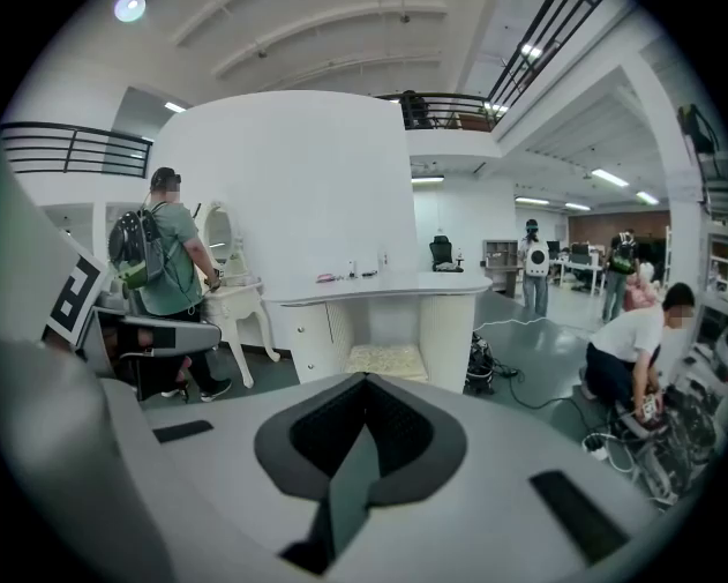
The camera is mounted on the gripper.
How far is point column 421, row 152 located from point column 388, row 334?
Options: 0.57 m | 1.57 m | 0.94 m | 2.61 m
Answer: 2.61 m
How far is point column 244, row 199 located from point column 399, row 173?
Options: 1.25 m | 1.99 m
Answer: 1.25 m
How far is point column 477, row 200 located from point column 234, row 181?
Options: 2.26 m | 1.21 m | 4.21 m
Answer: 4.21 m
